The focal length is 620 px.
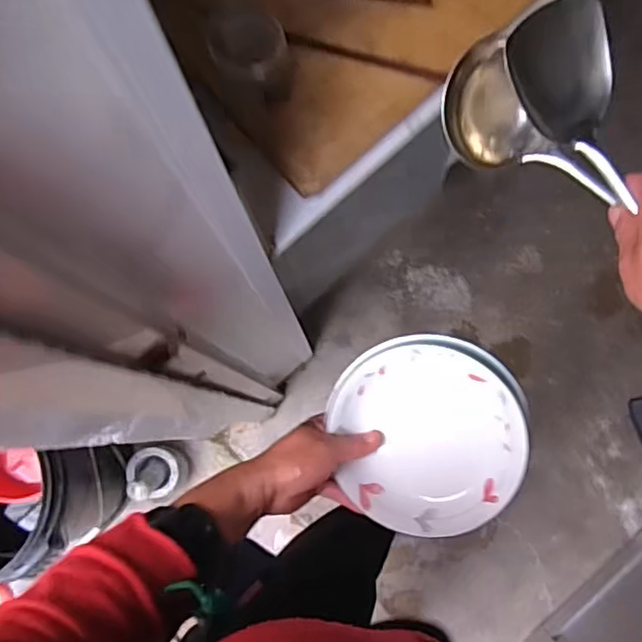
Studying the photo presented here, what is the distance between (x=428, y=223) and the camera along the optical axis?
1.475 metres

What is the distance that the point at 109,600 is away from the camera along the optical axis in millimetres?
418

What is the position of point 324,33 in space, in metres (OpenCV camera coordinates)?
(0.010, -0.273, 0.672)

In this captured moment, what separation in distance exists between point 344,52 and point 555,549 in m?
1.181

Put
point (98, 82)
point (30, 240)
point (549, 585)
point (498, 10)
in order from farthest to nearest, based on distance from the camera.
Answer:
point (549, 585) → point (498, 10) → point (30, 240) → point (98, 82)

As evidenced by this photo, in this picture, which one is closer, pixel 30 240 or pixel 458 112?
pixel 30 240

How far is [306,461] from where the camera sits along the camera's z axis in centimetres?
53.4

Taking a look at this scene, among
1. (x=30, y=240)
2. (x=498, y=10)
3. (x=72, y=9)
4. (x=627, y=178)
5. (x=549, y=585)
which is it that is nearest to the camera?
(x=72, y=9)

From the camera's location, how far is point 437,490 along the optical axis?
56.8 cm

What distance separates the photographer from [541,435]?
139.8 centimetres

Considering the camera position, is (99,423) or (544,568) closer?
(99,423)

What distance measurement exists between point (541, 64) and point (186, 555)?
468 mm

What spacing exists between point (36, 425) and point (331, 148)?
383mm

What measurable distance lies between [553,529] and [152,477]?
916mm

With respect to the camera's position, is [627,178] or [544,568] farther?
[544,568]

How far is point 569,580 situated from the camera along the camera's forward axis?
1.333 meters

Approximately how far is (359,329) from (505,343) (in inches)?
13.54

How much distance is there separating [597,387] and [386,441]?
1.176 metres

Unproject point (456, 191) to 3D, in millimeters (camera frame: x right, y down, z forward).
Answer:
(316, -289, 1460)

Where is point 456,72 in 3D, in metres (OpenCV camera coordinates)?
(0.107, -0.187, 0.507)

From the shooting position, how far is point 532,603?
1.333 metres

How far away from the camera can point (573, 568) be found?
1337 millimetres

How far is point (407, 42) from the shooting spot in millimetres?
672
